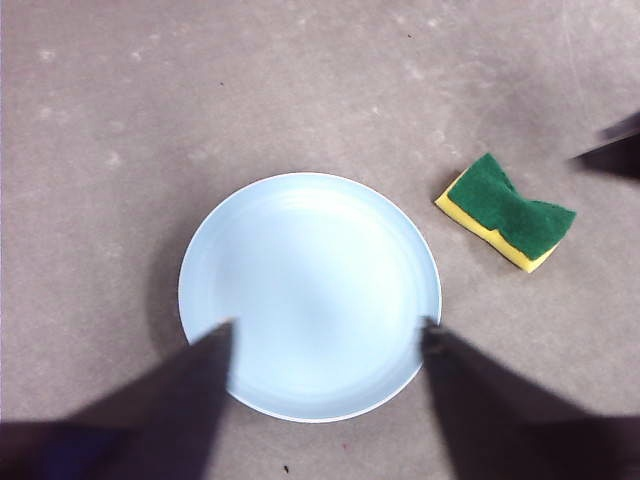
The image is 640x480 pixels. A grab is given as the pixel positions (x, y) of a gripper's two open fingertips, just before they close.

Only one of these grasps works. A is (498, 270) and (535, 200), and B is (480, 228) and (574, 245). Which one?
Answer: A

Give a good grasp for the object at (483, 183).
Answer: [[463, 237], [517, 184]]

